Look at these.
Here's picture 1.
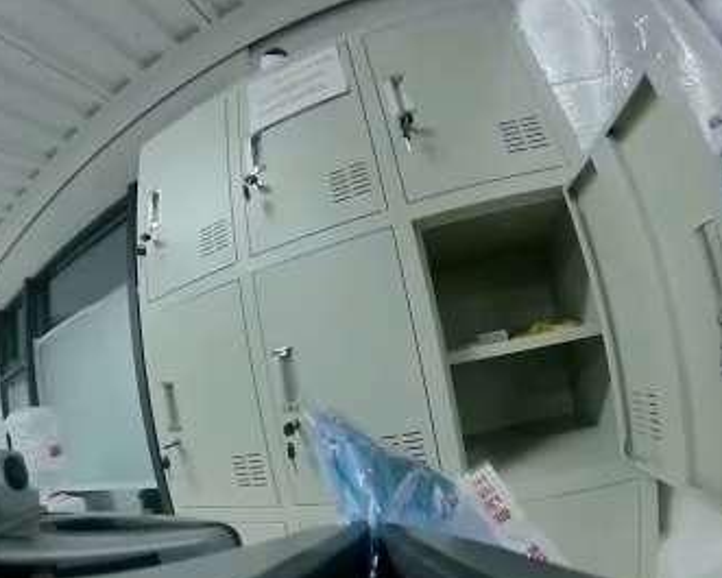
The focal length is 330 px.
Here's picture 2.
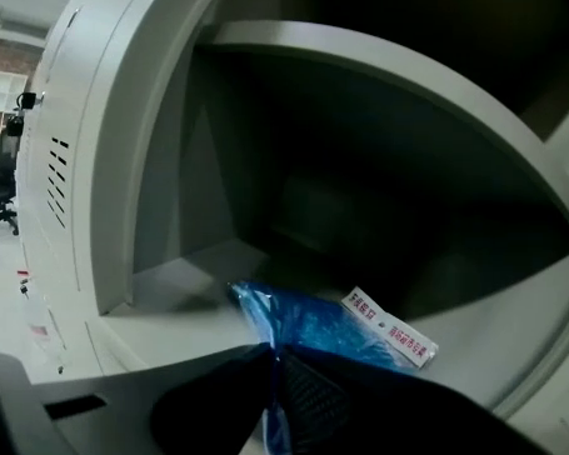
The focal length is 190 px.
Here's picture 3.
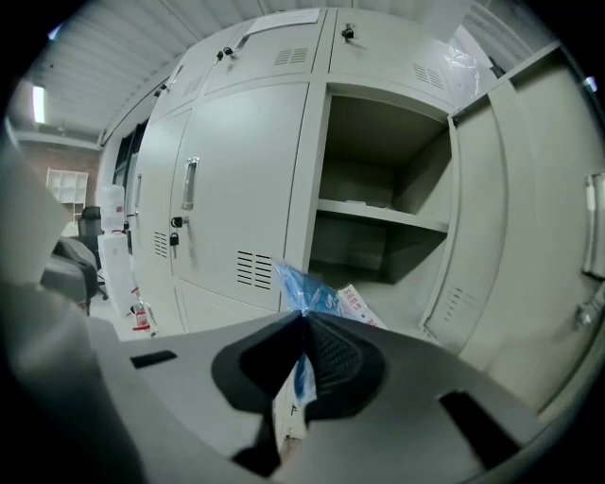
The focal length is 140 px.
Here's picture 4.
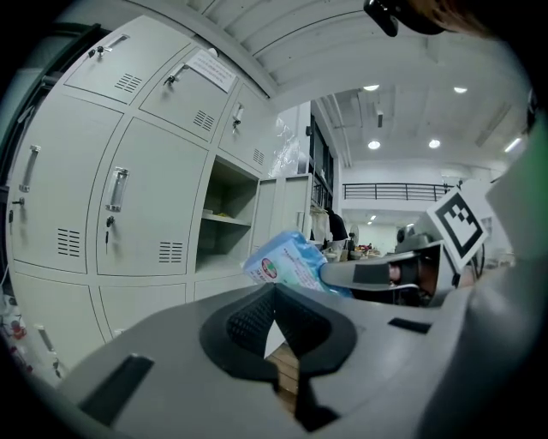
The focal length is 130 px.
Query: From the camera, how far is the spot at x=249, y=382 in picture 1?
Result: Maybe 55 cm.
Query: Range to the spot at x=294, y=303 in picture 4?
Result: I'd say 8 cm.
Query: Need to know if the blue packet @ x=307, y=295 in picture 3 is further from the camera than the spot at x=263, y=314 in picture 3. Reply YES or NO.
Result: NO
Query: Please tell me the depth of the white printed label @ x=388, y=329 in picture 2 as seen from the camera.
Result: About 18 cm from the camera.
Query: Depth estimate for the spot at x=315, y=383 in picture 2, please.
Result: I'd say 7 cm.
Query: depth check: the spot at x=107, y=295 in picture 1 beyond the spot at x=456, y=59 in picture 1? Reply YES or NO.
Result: YES
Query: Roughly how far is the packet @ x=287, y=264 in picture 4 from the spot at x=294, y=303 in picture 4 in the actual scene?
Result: About 8 cm, straight-line.
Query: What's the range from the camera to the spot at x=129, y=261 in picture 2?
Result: Roughly 10 cm.
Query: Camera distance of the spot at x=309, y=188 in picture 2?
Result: That's 44 cm.
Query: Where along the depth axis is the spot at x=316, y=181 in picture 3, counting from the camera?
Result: Roughly 21 cm from the viewpoint.
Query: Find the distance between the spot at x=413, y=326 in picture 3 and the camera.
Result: Depth: 22 cm.
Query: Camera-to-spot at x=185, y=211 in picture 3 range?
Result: Looks like 25 cm.
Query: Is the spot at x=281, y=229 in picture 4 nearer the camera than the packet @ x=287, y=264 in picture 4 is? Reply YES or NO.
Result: NO
